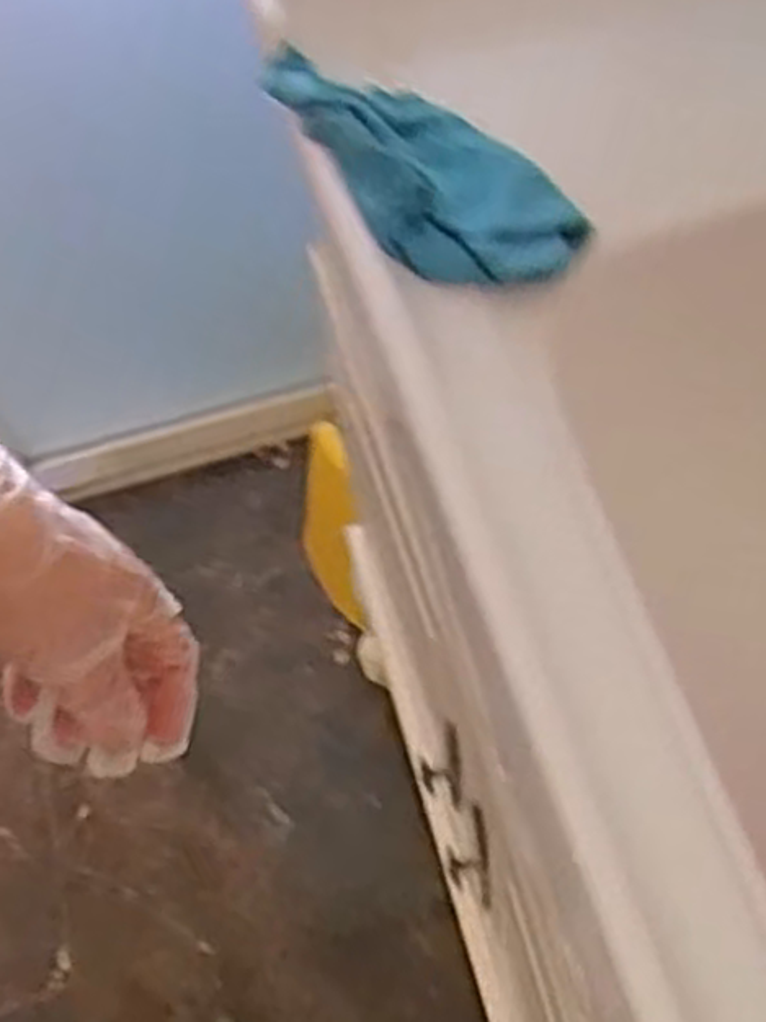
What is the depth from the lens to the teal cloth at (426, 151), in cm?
53.0
